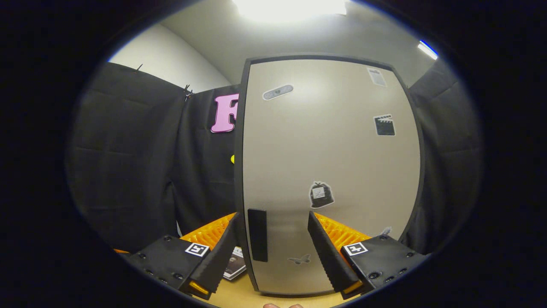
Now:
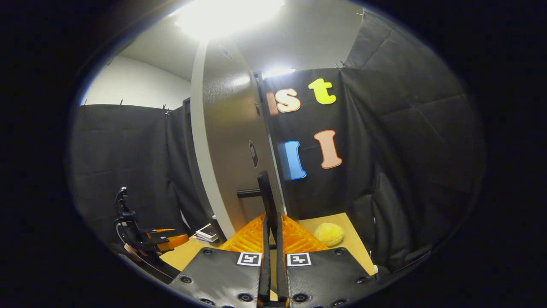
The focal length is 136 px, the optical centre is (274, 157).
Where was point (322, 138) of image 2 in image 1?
hidden
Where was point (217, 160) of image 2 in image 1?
moved
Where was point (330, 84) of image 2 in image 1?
hidden
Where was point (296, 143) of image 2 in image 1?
hidden
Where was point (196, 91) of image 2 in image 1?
moved
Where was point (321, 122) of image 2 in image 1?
hidden
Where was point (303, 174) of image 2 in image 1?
hidden
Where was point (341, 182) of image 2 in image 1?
hidden
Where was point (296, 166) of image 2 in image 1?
hidden
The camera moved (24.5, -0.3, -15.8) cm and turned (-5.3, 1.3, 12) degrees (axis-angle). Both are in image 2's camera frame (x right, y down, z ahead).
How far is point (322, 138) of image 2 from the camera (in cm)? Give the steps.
In image 1: hidden, so can't triangulate
Depth by eye ≈ 93.3 cm
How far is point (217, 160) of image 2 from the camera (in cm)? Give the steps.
In image 1: it moved, so can't triangulate
Depth by eye ≈ 14.5 cm
